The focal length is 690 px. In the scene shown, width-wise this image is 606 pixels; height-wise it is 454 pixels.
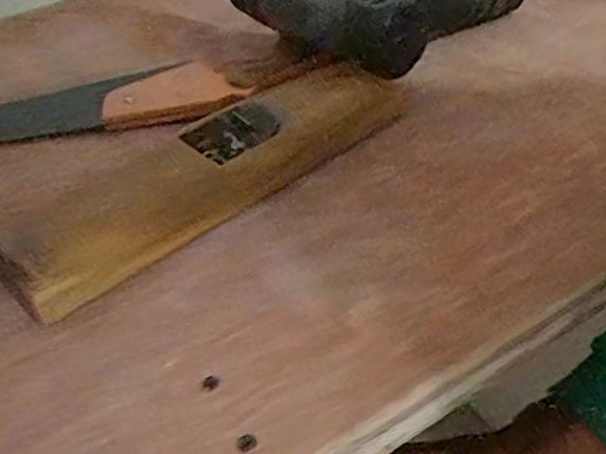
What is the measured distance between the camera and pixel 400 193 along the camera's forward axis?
1.228ft

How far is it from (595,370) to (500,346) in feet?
0.242

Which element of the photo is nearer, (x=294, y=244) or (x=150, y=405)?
(x=150, y=405)

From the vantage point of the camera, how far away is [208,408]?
0.275m

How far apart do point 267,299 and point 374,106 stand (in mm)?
150

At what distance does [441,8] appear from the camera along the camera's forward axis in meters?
0.481

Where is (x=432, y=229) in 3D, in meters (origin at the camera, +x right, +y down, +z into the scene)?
(0.066, 0.001, 0.352)

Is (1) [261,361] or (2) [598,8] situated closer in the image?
(1) [261,361]

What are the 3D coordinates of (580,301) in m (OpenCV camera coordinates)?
(0.133, 0.036, 0.330)

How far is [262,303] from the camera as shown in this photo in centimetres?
31.5

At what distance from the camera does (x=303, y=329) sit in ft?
0.991

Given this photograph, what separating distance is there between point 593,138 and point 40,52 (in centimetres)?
39.1

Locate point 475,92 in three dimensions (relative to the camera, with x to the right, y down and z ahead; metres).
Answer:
(0.110, -0.086, 0.441)

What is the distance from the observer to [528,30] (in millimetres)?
507

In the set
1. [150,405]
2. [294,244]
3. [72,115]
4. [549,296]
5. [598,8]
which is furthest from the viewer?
[598,8]

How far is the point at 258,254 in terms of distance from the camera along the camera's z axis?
0.341m

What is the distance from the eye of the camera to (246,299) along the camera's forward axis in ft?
1.047

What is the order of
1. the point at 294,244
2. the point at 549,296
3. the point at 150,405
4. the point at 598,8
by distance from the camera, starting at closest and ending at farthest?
the point at 150,405, the point at 549,296, the point at 294,244, the point at 598,8

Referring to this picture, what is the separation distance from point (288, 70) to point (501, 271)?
19.8 centimetres

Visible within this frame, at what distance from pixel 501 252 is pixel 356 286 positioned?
7.3 cm

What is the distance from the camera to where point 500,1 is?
19.91 inches

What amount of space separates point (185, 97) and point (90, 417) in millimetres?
226

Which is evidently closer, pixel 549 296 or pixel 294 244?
pixel 549 296
